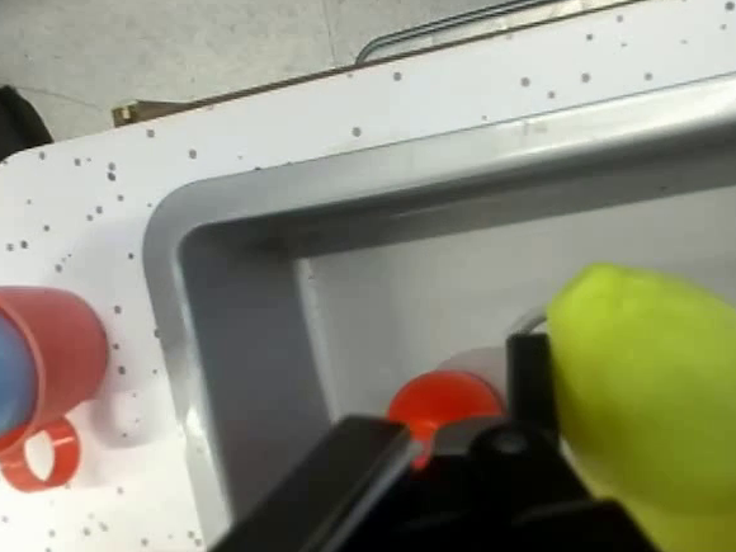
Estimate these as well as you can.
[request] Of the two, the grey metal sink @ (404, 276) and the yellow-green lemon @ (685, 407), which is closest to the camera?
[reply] the yellow-green lemon
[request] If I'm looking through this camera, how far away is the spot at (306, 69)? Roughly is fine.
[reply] 37 inches
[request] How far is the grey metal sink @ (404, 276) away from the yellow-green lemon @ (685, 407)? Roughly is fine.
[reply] 10 inches
